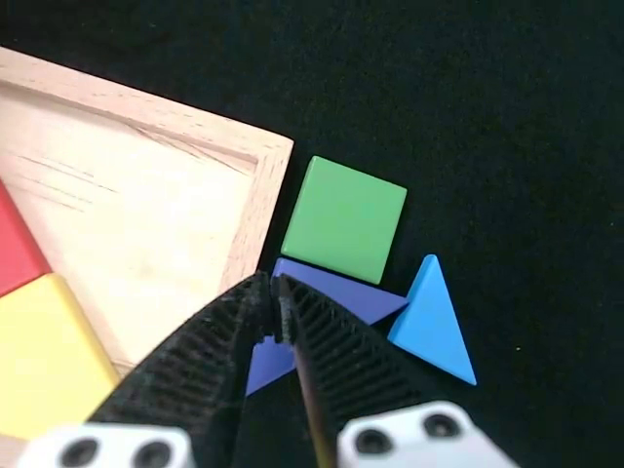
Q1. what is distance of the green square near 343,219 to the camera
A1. ~15.1 cm

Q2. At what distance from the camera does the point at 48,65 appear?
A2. ~14.3 cm

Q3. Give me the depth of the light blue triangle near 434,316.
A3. ~15.3 cm

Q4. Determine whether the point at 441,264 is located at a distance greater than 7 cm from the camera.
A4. yep

